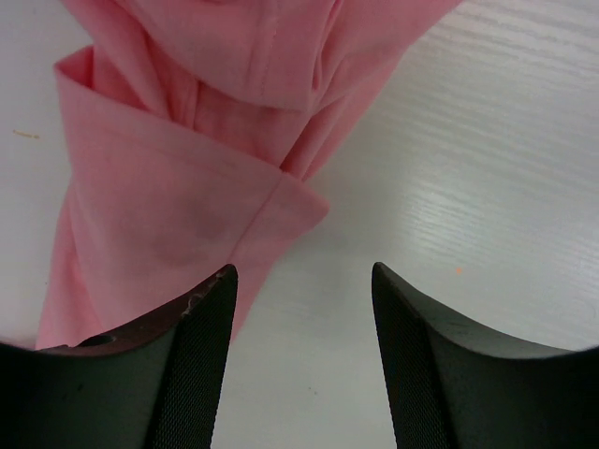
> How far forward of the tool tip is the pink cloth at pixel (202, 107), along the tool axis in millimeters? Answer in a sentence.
Along where the gripper points, the separation between its tips and the pink cloth is 46 millimeters.
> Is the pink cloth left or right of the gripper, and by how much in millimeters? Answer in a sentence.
The off-center distance of the pink cloth from the gripper centerline is 38 millimeters to the left.
